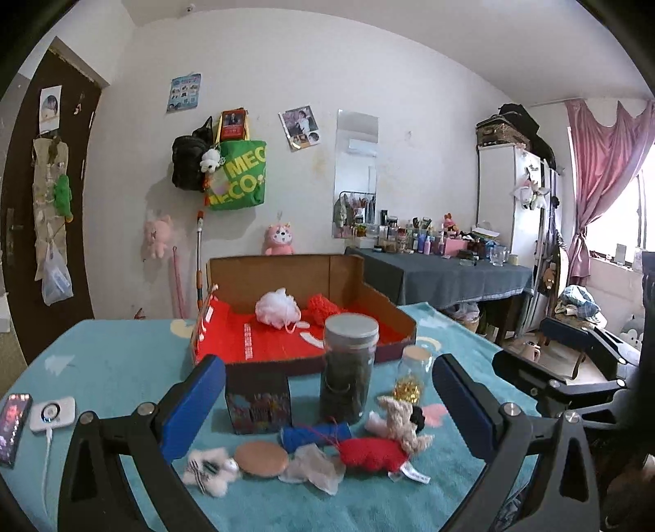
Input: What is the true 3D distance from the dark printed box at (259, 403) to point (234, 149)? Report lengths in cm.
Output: It's about 125.5 cm.
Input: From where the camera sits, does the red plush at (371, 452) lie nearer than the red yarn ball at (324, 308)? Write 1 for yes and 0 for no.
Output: 1
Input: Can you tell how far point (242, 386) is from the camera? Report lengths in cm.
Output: Maybe 23.4 cm.
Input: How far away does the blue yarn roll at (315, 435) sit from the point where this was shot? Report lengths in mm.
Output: About 233 mm.
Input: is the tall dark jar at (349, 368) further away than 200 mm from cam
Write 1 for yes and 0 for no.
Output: 1
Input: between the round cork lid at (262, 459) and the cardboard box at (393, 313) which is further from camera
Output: The cardboard box is further away.
